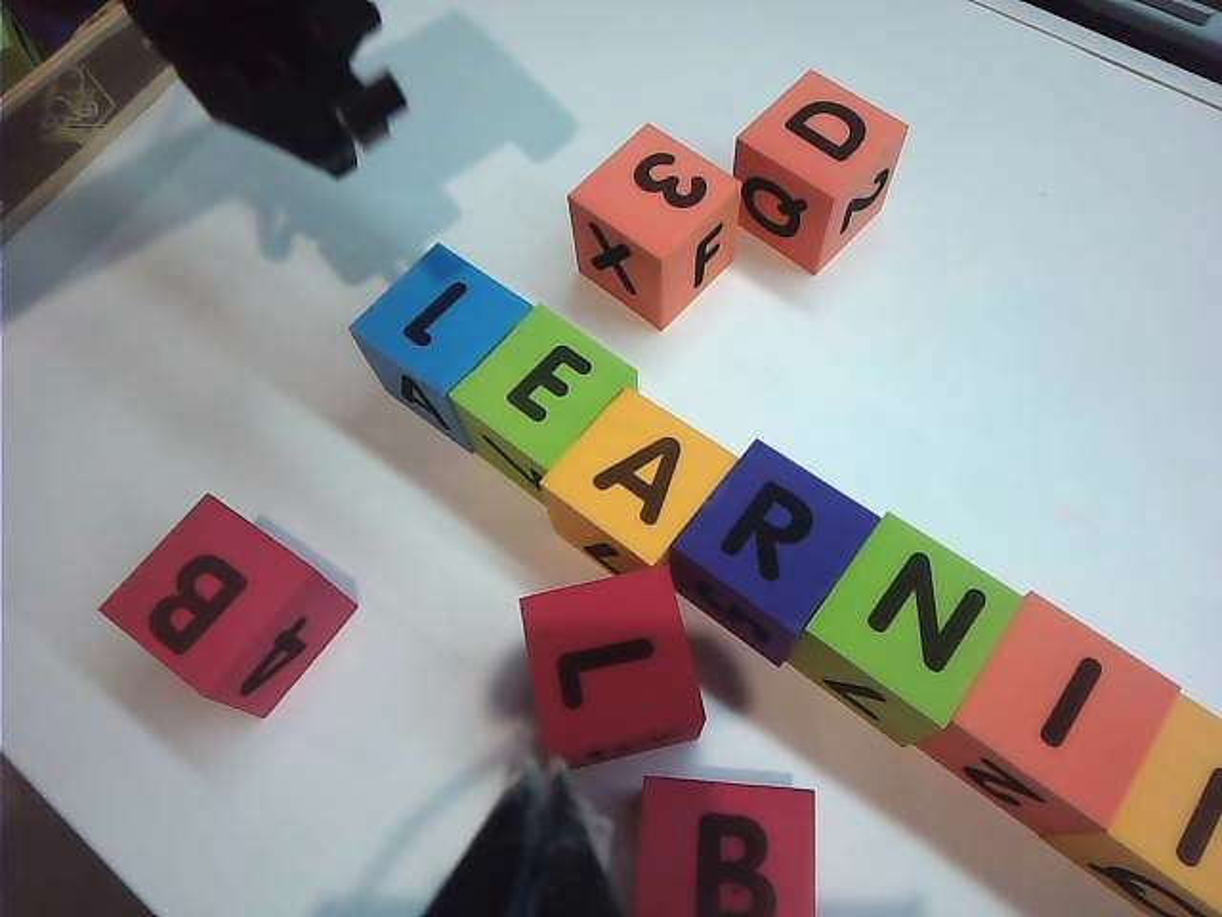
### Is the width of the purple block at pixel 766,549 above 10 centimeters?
No.

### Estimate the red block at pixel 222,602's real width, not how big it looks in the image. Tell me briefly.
About 6.7 centimeters.

